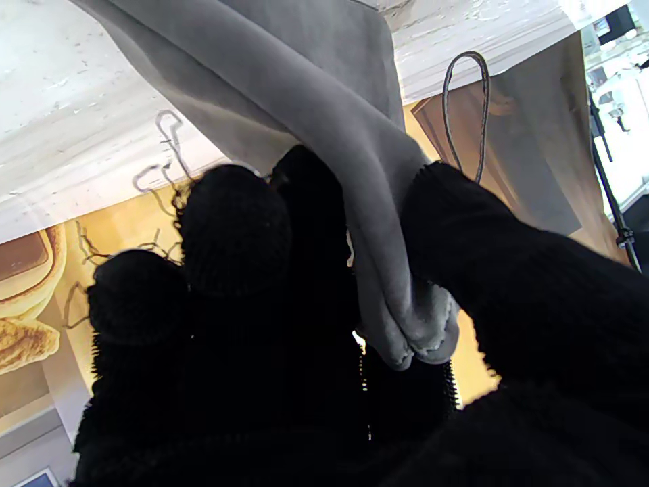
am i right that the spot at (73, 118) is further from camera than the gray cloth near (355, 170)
Yes

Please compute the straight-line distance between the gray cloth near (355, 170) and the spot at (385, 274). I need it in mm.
Somewhere around 27 millimeters.

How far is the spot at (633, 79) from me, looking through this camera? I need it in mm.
Roughly 3546 millimeters from the viewpoint.

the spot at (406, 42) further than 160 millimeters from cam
Yes

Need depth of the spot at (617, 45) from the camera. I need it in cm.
Roughly 330.5 centimeters.

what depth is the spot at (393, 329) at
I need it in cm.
Close to 10.3 centimeters.

